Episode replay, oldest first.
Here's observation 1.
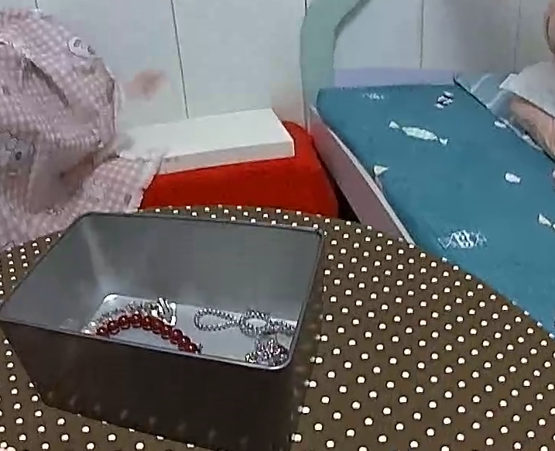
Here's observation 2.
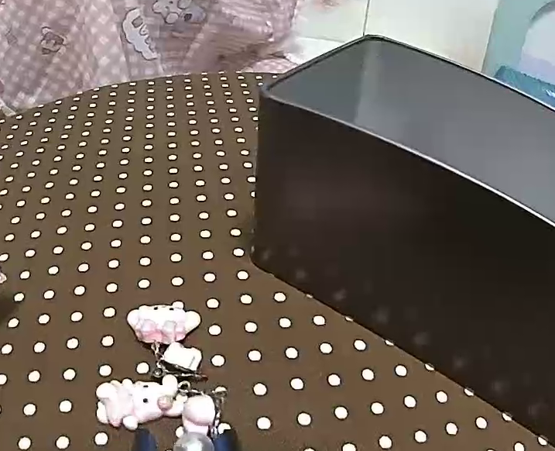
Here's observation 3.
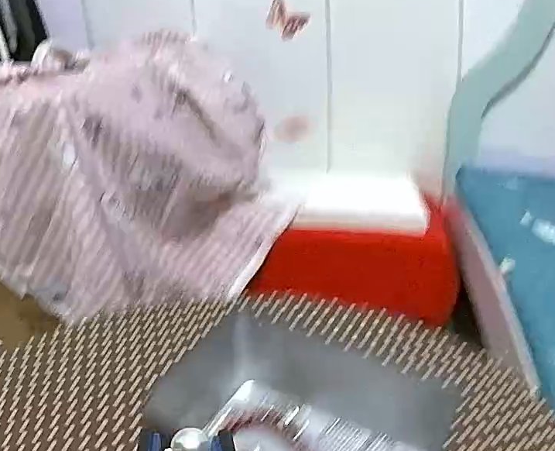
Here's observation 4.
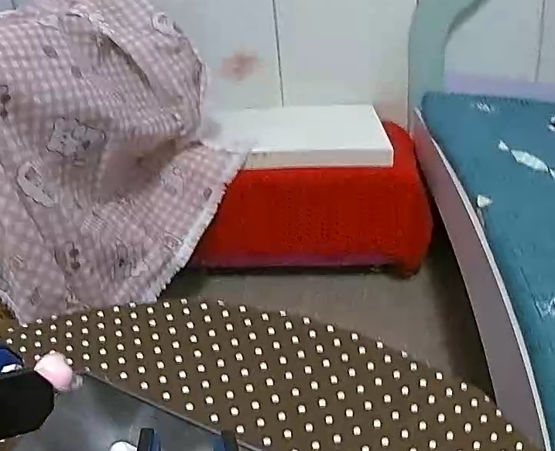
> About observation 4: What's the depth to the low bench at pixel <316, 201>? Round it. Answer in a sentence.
From where the picture was taken, the low bench at pixel <316, 201> is about 46 inches away.
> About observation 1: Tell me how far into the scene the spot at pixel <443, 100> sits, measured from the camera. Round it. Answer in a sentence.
The z-distance from the camera to the spot at pixel <443, 100> is 57 inches.
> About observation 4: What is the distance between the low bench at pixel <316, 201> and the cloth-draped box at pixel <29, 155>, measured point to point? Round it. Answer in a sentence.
A string stretched from the low bench at pixel <316, 201> to the cloth-draped box at pixel <29, 155> would measure 27 inches.
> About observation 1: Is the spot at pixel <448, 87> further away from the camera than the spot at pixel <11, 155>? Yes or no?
Yes
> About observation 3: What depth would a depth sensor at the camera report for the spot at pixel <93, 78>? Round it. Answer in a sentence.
The camera is separated from the spot at pixel <93, 78> by 33 inches.
